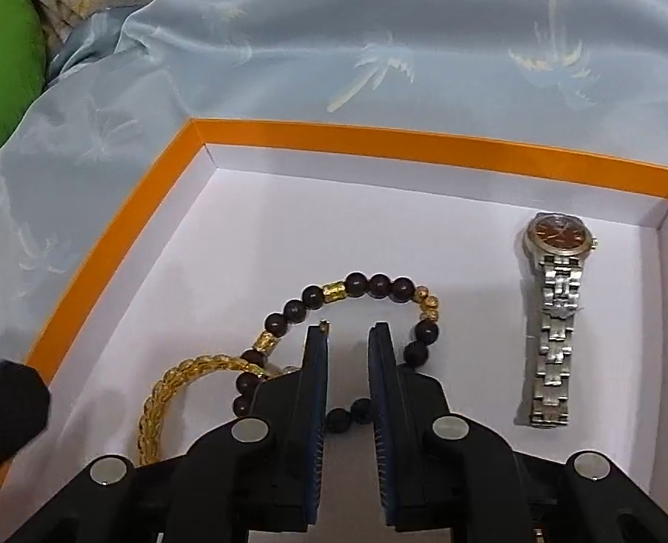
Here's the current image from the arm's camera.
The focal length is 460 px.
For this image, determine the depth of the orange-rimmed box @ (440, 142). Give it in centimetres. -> 15.4 centimeters
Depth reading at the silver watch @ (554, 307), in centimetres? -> 13.1 centimeters
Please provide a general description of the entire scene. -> A shallow white box with an orange rim rests on a pale blue patterned cloth and holds a dark beaded bracelet, a yellow beaded bracelet and a metal-banded wristwatch. The black jaws of a gripper extend into the view from the bottom, above the bracelets. Part of a green object is visible in the upper left corner.
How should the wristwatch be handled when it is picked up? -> Gently, by the band, avoiding the dial.
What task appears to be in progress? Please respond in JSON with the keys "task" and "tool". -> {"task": "reaching to pick up or arrange jewelry", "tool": "two-jawed gripper"}
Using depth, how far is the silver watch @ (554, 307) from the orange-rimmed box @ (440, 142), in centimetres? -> 6.9 centimeters
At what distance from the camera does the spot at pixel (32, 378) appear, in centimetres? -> 8.6 centimeters
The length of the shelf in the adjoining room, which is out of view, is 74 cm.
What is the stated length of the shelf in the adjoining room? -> 74 cm
